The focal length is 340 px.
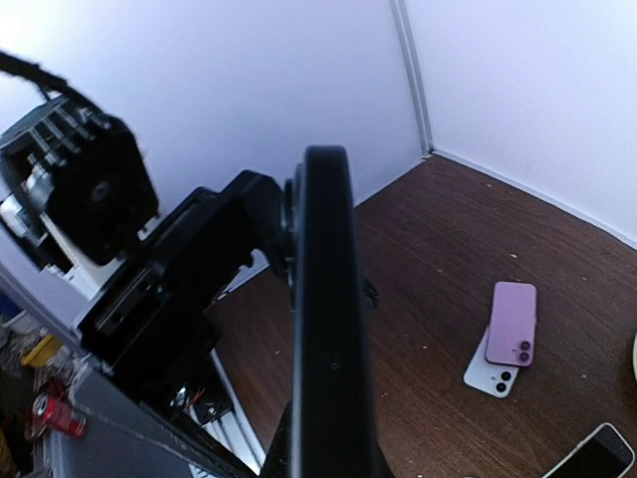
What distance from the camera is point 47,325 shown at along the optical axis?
526 millimetres

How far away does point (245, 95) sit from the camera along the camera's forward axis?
1.934 feet

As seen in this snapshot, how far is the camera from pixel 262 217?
15.3 cm

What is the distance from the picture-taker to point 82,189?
0.08 metres

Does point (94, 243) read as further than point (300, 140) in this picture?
No

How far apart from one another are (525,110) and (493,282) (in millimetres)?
352

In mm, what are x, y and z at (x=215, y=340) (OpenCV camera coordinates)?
(-60, 57, 175)

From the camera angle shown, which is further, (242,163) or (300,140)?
(300,140)

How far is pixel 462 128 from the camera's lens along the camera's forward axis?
74.6 cm

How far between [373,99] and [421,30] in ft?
0.68

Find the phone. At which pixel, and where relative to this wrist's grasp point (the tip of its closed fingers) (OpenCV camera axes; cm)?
(513, 317), offset (28.5, 6.7, 35.3)

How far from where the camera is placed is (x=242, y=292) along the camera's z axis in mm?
688

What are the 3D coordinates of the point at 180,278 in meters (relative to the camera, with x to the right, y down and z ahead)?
(-0.064, 0.018, 0.141)

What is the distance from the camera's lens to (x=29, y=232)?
18.2 centimetres

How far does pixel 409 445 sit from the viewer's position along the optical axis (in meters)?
0.07

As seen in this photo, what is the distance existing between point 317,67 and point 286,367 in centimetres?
57.9

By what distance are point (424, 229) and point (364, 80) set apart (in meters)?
0.36

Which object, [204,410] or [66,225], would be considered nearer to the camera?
[66,225]
